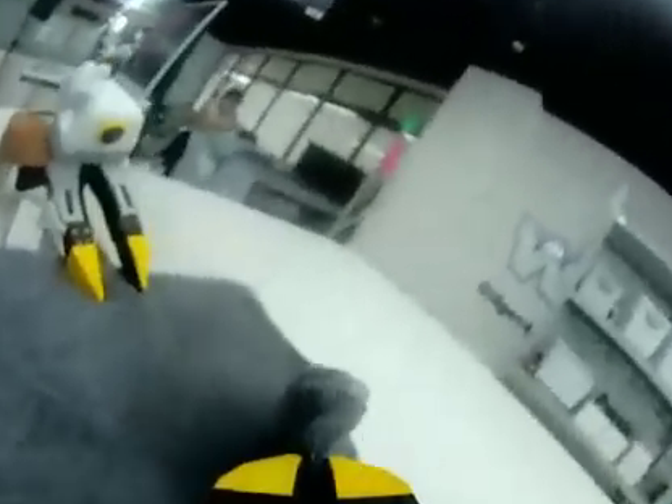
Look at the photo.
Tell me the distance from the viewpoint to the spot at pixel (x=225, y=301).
approx. 35.2 centimeters
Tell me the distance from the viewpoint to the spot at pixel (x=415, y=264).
approx. 277.1 centimeters
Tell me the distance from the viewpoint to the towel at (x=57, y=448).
approx. 10.4 centimeters
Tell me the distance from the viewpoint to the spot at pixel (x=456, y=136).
approx. 269.8 centimeters
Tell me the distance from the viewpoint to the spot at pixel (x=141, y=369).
approx. 19.4 centimeters
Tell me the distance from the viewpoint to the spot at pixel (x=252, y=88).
approx. 535.9 centimeters
